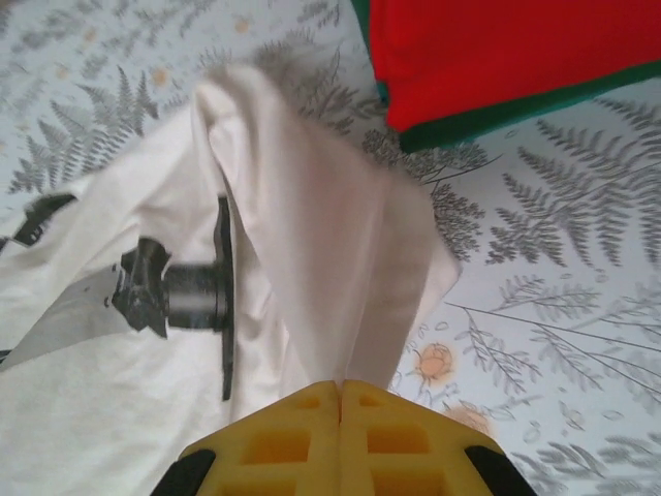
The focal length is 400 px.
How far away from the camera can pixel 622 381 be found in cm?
20.1

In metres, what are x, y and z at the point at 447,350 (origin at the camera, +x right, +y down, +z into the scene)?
(0.064, 0.058, 0.226)

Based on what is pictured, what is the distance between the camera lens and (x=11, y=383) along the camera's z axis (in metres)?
0.266

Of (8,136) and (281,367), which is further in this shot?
(8,136)

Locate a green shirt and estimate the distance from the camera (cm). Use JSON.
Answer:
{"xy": [495, 111], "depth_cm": 19.6}

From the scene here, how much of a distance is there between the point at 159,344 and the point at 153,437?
58mm

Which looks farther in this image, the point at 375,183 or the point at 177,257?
the point at 177,257

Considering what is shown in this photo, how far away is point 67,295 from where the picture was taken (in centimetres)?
28.6

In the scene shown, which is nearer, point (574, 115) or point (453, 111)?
point (453, 111)

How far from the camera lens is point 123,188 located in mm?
296

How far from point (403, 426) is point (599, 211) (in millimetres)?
205

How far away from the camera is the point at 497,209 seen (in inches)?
9.15

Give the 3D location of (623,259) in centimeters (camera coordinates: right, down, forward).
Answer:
(15.3, 0.6, 21.0)

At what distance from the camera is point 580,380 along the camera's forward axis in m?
0.205

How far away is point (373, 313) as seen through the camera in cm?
21.8

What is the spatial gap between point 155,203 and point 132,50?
15.1cm

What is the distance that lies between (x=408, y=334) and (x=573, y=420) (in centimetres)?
9.2

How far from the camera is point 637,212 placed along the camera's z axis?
8.37 inches
